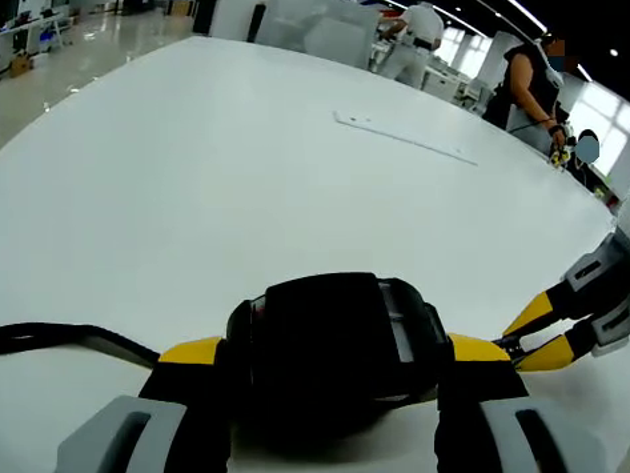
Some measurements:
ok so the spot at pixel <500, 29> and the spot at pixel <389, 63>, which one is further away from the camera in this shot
The spot at pixel <500, 29>.
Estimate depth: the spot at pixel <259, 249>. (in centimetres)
Around 20.1 centimeters.
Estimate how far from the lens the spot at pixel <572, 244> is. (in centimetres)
Around 38.5 centimeters.
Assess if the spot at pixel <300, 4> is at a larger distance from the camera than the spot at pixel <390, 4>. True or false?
False.
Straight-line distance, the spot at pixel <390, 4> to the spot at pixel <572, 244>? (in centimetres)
Around 679.2 centimeters.
